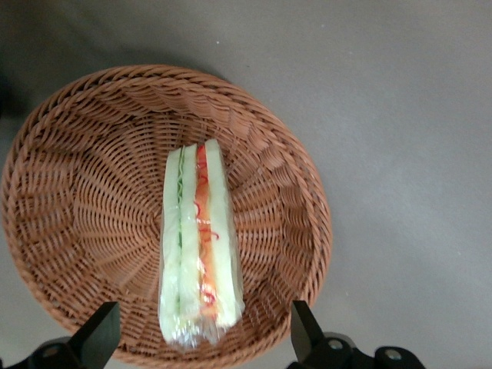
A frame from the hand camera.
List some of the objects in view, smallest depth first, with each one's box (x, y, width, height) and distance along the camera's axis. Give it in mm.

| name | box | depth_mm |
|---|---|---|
| wrapped sandwich | [158, 139, 86, 209] | 190 |
| brown wicker basket | [2, 65, 329, 304] | 288 |

